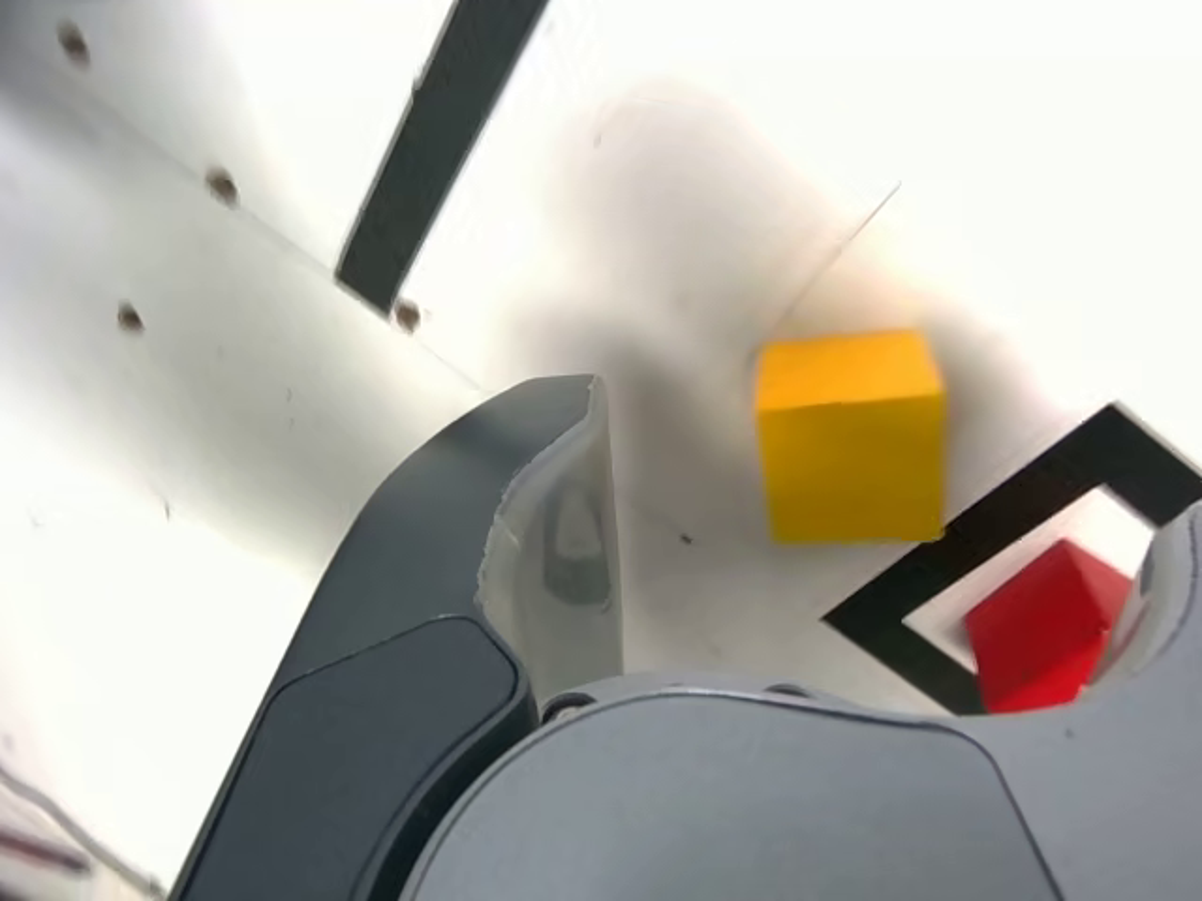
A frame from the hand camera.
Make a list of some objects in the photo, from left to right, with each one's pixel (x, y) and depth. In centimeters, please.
- yellow cube: [853, 428], 16.3 cm
- red block: [1041, 637], 19.3 cm

